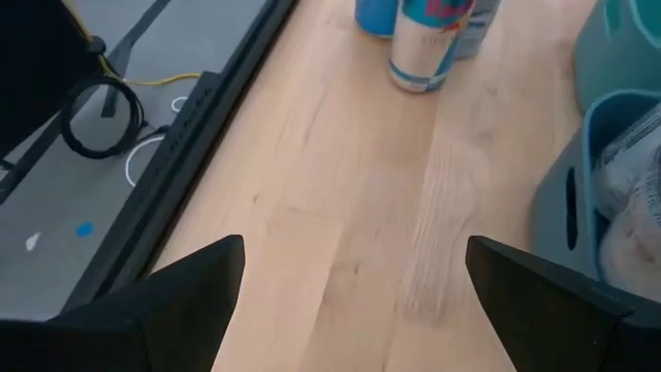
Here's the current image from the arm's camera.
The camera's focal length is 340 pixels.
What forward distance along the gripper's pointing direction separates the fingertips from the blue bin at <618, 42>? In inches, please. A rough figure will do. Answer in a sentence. Moving straight along its axis, the tool tip reaches the level of the blue bin at <618, 42> after 6 inches.
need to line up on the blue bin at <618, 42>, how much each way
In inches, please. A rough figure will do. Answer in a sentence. Lining up the fingers on the blue bin at <618, 42> means moving them 7 inches right and 3 inches up.
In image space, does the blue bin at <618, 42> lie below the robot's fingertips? No.
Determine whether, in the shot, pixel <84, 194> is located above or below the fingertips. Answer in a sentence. Pixel <84, 194> appears above the fingertips in the shot.
